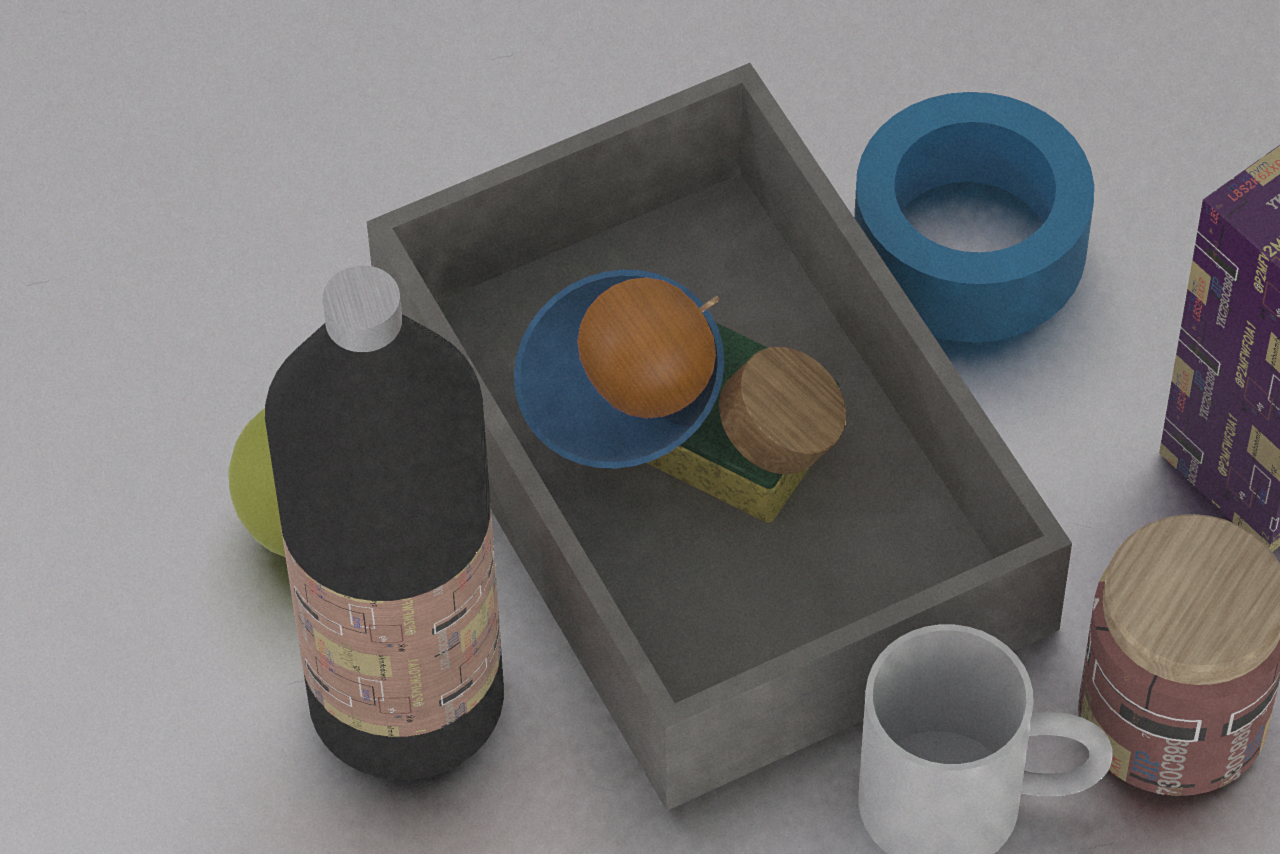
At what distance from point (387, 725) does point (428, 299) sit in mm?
209

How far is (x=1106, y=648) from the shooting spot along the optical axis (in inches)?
70.88

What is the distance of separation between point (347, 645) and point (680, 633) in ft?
0.628

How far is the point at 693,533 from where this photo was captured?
1.938 meters

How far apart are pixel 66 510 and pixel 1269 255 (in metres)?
0.568

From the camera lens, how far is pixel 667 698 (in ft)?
5.934

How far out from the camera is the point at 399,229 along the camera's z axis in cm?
194.9

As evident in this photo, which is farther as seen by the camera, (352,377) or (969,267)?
(969,267)

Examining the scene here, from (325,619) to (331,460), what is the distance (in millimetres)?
120

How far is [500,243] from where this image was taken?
78.64 inches

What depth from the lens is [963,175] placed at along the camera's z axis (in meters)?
2.045

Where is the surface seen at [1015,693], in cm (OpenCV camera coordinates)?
(16.1, 11.4, 181.1)

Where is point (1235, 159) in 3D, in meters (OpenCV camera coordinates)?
(0.289, -0.130, 2.055)

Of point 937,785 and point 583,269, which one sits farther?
point 583,269

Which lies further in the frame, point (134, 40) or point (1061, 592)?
point (134, 40)

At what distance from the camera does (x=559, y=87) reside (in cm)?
208.4

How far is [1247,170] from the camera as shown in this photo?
1.803 m
